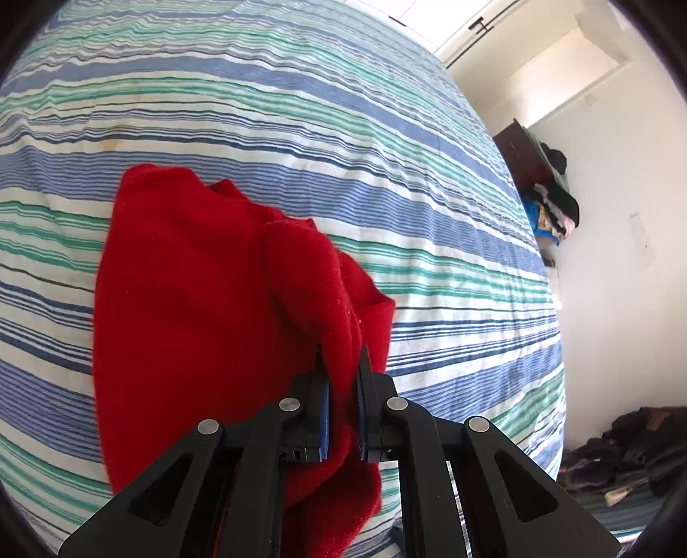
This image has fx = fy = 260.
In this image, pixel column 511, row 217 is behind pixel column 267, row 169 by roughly 25 cm.
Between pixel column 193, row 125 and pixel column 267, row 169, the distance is 10 cm.
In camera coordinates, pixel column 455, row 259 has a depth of 30 cm.
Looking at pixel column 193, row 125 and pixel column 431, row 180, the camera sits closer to pixel column 193, row 125.
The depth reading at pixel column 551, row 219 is 122 cm.
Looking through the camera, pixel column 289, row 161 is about 23 cm away.
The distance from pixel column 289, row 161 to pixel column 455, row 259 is 22 cm.
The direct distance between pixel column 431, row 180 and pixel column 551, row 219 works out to 149 cm.
